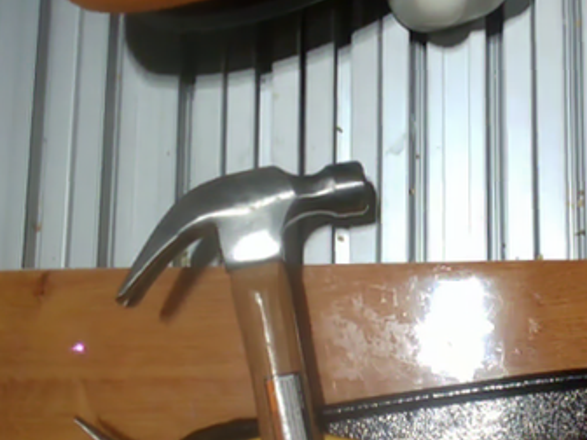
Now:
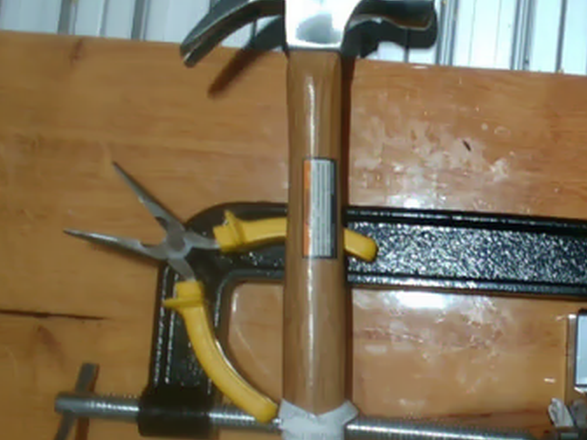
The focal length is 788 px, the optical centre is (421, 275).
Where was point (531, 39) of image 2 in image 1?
[506, 221]
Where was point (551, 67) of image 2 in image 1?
[529, 249]
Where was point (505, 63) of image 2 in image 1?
[482, 250]
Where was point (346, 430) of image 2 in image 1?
out of view
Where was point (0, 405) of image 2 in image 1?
out of view
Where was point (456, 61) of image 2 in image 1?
[431, 255]
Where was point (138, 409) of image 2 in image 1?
out of view
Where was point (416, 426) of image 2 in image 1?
out of view
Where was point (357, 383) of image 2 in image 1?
out of view
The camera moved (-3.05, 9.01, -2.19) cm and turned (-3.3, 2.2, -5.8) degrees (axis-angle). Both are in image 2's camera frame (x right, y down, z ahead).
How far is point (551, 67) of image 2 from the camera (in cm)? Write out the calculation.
Match in image 1: (529, 249)
Lens distortion: small
With the camera's turn undone = (529, 249) rotated by (3.3, -2.2, 5.8) degrees = (503, 213)
Shift in y = 213 - 67 = 146 px
Pixels from centre = 213 - 275 = -62 px
Depth = (focal length · move down - pixels from centre · move ahead) / shift = (788 · 9.01 - (-62) · (-2.19)) / 146 = (7099.88 - 135.78) / 146 = 6964.1 / 146 = 47.7 cm
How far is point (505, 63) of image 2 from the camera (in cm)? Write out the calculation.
Match in image 1: (482, 250)
Lens distortion: small
With the camera's turn undone = (482, 250) rotated by (3.3, -2.2, 5.8) degrees = (456, 209)
Shift in y = 209 - 63 = 146 px
Pixels from centre = 209 - 275 = -66 px
Depth = (focal length · move down - pixels from centre · move ahead) / shift = (788 · 9.01 - (-66) · (-2.19)) / 146 = (7099.88 - 144.54) / 146 = 6955.34 / 146 = 47.6 cm
